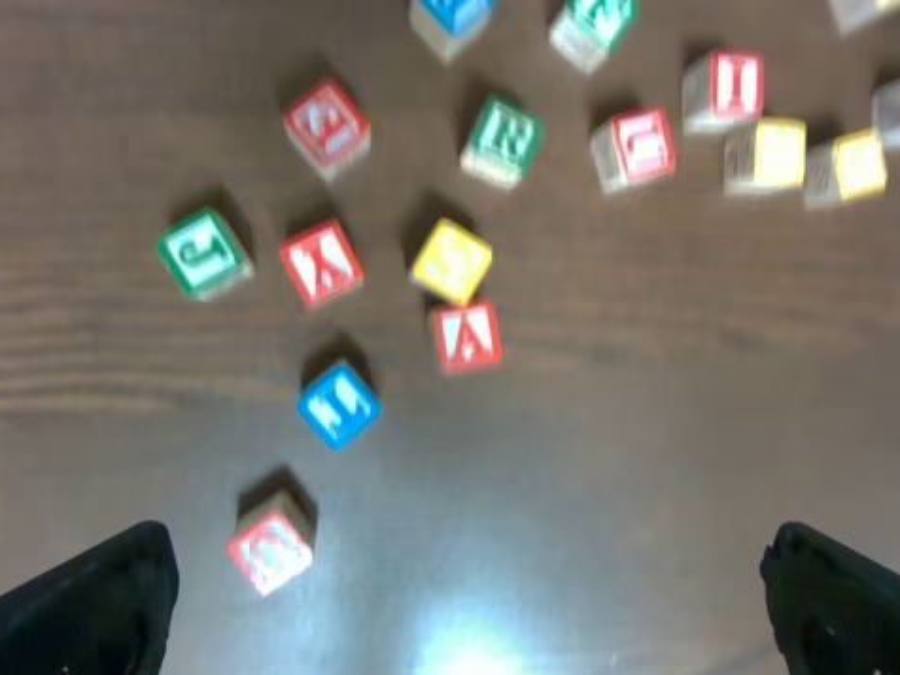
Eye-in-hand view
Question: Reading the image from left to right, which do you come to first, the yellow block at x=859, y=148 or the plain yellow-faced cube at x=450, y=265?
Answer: The plain yellow-faced cube

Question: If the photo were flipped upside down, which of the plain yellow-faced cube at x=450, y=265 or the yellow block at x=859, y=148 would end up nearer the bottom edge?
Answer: The yellow block

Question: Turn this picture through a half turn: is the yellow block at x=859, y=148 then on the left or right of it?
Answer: Left

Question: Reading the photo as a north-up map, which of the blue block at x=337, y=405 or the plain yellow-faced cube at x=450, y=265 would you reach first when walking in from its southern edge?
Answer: The blue block

